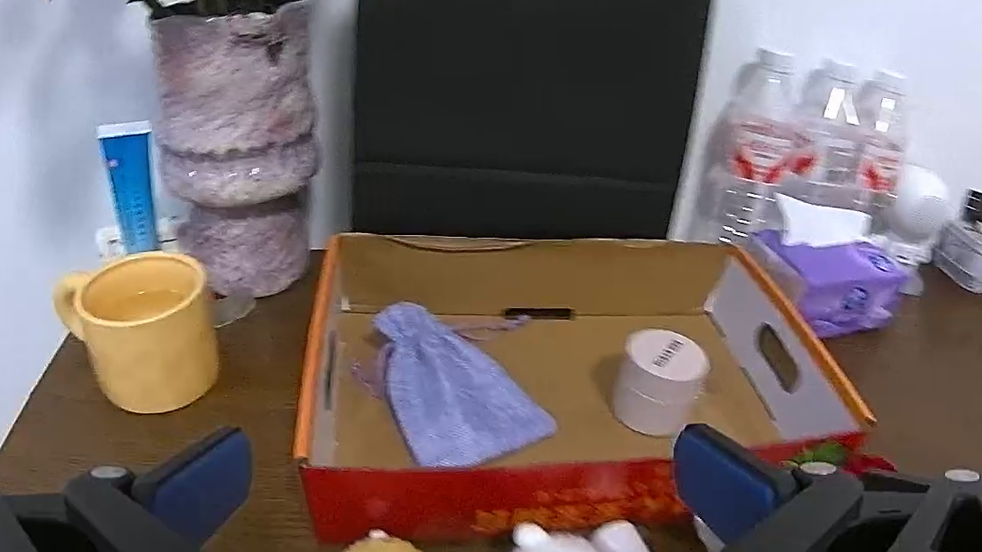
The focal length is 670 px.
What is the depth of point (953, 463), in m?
0.398
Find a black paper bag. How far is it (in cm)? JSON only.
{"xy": [524, 70], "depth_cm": 45.2}
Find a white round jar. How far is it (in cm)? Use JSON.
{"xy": [660, 382], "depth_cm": 40.3}
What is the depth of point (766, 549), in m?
0.070
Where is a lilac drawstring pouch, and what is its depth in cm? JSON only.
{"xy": [458, 400], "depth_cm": 42.6}
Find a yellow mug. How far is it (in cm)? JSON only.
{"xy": [146, 333], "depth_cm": 38.3}
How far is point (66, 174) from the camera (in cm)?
59.0
